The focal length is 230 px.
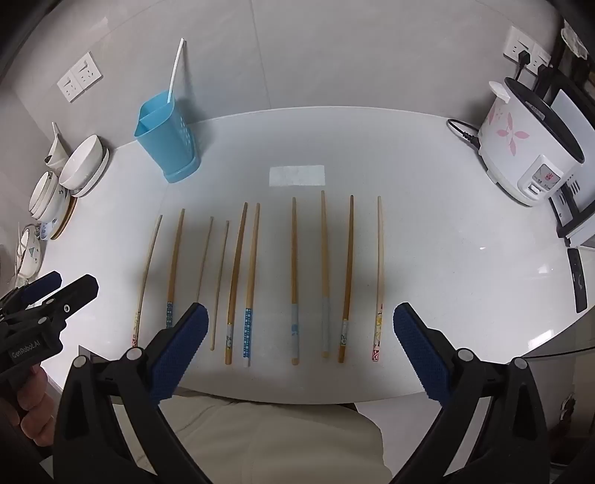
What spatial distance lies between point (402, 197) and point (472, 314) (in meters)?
0.218

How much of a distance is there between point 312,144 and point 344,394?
0.405 m

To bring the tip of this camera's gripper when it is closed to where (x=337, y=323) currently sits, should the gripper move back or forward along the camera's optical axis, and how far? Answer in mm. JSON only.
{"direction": "forward", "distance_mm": 146}

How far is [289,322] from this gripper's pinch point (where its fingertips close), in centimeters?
16.5

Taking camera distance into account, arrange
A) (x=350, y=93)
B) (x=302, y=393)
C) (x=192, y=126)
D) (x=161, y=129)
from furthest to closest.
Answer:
(x=192, y=126)
(x=350, y=93)
(x=161, y=129)
(x=302, y=393)

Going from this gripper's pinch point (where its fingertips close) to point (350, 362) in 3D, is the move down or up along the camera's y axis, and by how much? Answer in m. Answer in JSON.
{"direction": "down", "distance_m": 0.112}

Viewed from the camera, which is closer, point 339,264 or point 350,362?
point 350,362

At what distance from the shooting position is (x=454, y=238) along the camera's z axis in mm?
309

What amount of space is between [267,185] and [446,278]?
0.316 metres

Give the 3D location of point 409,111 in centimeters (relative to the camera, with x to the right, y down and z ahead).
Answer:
(25.1, -30.9, 43.4)

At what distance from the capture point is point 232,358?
0.262m

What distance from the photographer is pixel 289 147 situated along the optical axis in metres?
0.399

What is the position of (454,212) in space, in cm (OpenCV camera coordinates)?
(25.9, -5.1, 32.7)

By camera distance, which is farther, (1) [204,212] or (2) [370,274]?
(1) [204,212]

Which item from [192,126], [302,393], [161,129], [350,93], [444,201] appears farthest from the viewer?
[192,126]

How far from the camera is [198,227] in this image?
1.129ft

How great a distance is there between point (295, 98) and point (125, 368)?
20.50 inches

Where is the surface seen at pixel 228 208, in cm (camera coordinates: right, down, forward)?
(-12.0, -5.4, 35.4)

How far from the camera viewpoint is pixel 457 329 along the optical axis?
255 millimetres

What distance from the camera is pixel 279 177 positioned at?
371mm

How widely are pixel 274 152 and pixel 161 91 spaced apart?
32.4cm

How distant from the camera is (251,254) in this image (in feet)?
1.047

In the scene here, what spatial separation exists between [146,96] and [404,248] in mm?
624

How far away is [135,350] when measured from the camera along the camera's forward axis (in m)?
0.061

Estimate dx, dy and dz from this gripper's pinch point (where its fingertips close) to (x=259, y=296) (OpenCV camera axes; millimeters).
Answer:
(-60, 36, 166)

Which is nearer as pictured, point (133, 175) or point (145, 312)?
point (145, 312)

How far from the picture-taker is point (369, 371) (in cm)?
24.6
